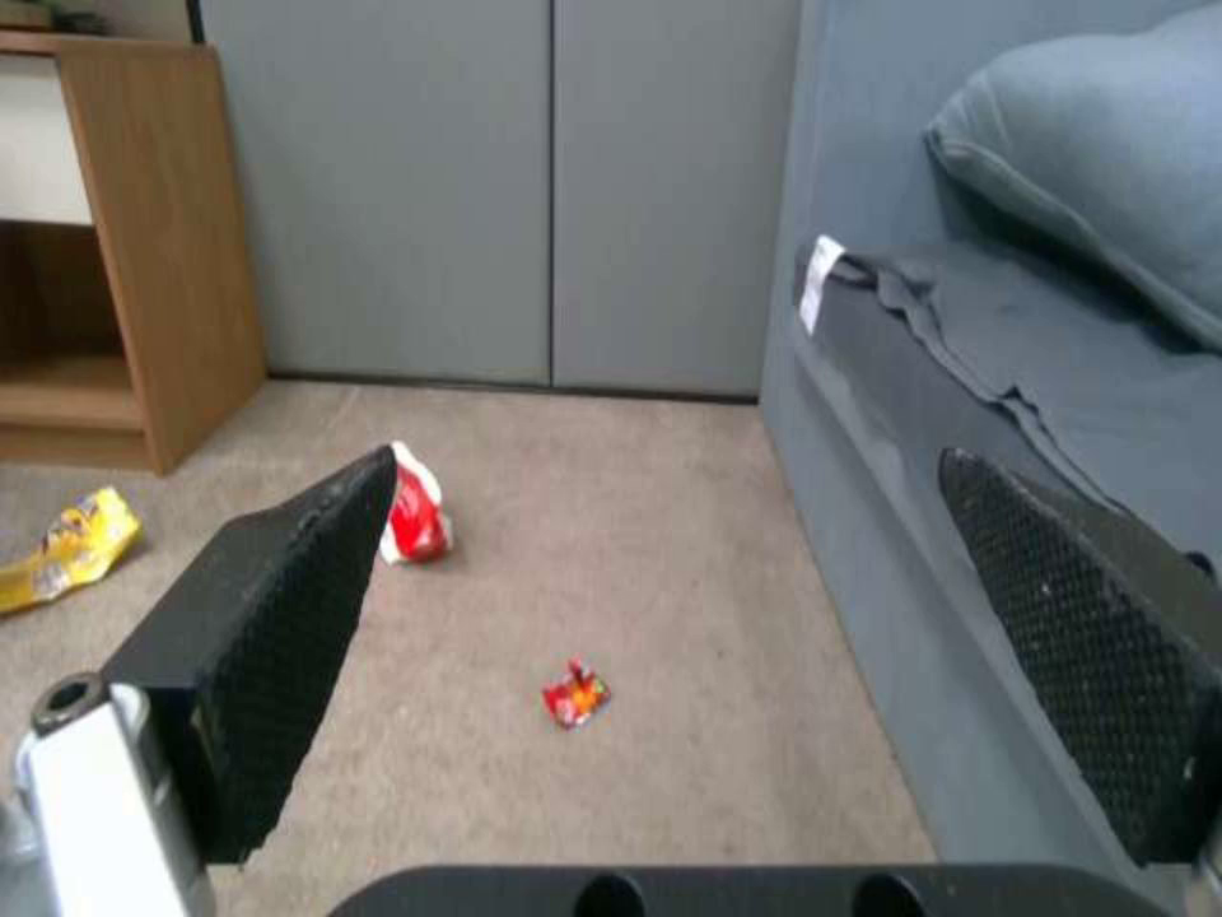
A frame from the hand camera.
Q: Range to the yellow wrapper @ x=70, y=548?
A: About 74.9 cm
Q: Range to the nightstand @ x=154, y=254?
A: About 88.9 cm
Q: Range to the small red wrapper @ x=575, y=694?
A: About 64.8 cm
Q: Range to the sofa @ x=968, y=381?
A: About 46.9 cm
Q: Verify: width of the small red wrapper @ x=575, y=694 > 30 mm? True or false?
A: True
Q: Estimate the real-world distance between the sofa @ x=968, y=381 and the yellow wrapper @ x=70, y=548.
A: About 98.5 cm
